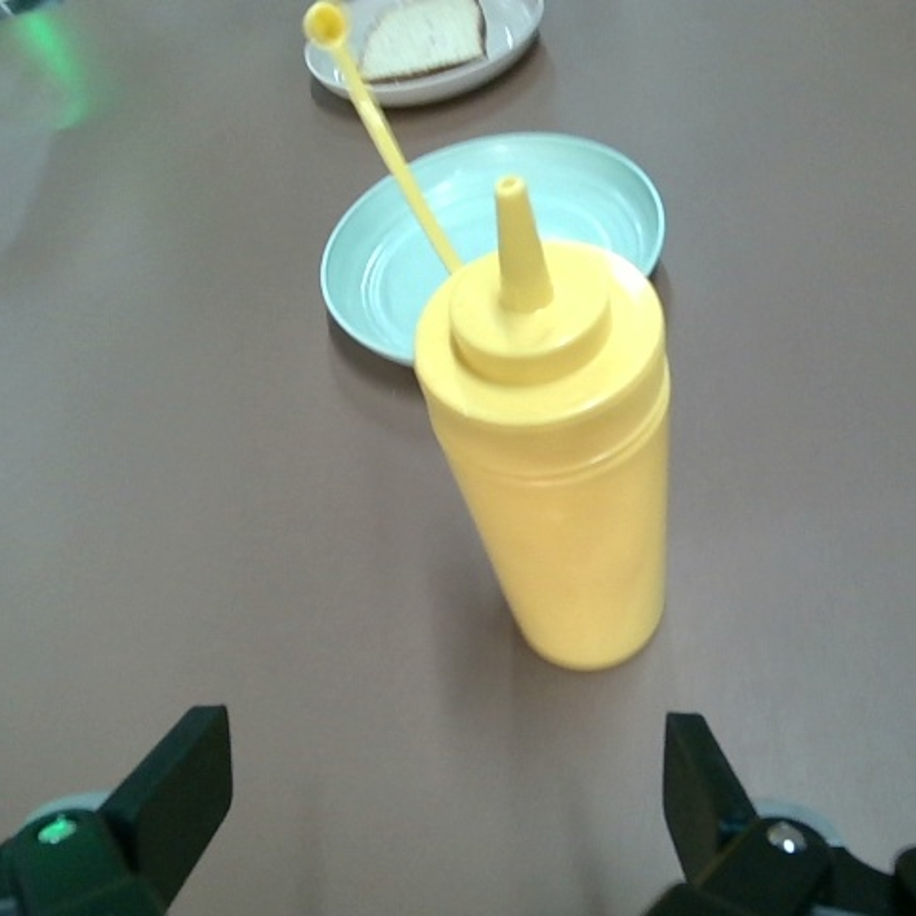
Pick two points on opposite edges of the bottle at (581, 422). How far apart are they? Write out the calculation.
Real size ≈ 5.8 cm
Edge pixels: (432, 422), (666, 422)
Apparent size = 666 - 432 = 234 px
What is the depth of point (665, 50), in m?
0.56
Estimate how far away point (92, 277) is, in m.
0.51
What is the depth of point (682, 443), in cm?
34.7
